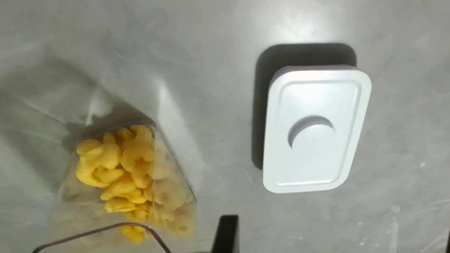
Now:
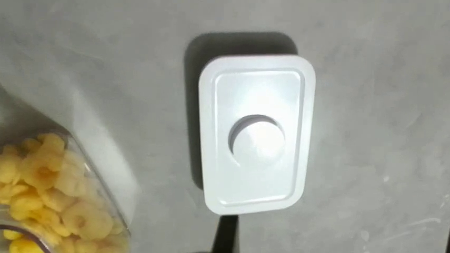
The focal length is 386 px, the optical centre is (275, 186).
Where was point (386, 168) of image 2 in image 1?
[423, 156]
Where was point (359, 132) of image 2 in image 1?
[403, 126]
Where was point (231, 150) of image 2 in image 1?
[290, 144]
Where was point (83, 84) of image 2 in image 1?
[169, 85]
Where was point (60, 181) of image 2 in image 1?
[152, 169]
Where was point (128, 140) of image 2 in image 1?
[201, 129]
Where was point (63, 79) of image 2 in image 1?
[153, 80]
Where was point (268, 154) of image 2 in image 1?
[321, 150]
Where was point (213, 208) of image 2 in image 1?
[269, 187]
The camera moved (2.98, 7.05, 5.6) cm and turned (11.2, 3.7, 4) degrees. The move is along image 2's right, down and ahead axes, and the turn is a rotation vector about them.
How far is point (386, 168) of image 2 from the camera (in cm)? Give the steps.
Same point in image 1: (423, 156)
Lens distortion: small
With the camera's turn undone = (423, 156) rotated by (-11.2, -3.7, -4) degrees = (395, 222)
Parallax in y = 222 - 168 = 54 px
Pixels from centre = 222 - 186 = 36 px
Depth = (focal length × move down - pixels from centre × move ahead) / parallax = (386 × 7.05 - 36 × 5.6) / 54 = (2721.3 - 201.6) / 54 = 2519.7 / 54 = 46.7 cm
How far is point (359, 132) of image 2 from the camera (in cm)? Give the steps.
Same point in image 1: (403, 126)
Lens distortion: small
With the camera's turn undone = (403, 126) rotated by (-11.2, -3.7, -4) degrees = (373, 195)
Parallax in y = 195 - 132 = 63 px
Pixels from centre = 195 - 186 = 9 px
Depth = (focal length × move down - pixels from centre × move ahead) / parallax = (386 × 7.05 - 9 × 5.6) / 63 = (2721.3 - 50.4) / 63 = 2670.9 / 63 = 42.4 cm
